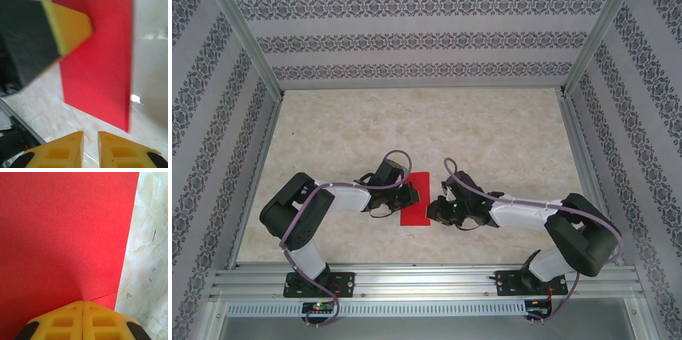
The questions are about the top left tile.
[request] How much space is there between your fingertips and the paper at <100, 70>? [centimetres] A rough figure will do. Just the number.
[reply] 6
